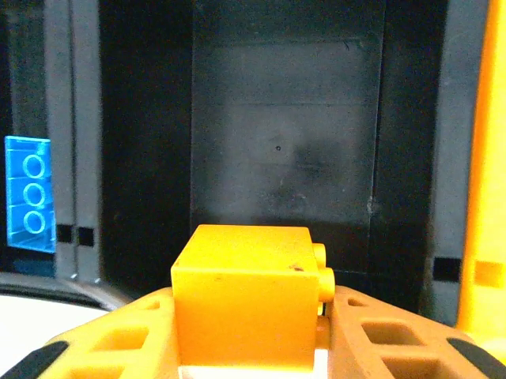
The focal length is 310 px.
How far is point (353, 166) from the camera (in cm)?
15.7
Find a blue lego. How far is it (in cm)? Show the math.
Location: (30, 207)
Edges: (29, 138), (31, 250)
Size in the image = √((31 − 29)² + (250 − 138)²) = 112 px
Real size ≈ 6.1 cm
Distance from the camera = focal length × real size ÷ size in the image = 310 × 6.1 ÷ 112 = 16.9 cm
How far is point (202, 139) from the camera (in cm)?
16.9
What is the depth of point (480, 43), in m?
0.076
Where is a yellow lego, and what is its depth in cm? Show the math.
Location: (250, 284)
Edges: (174, 295), (331, 299)
Size in the image = √((331 − 174)² + (299 − 295)²) = 157 px
Real size ≈ 4.1 cm
Distance from the camera = focal length × real size ÷ size in the image = 310 × 4.1 ÷ 157 = 8.1 cm
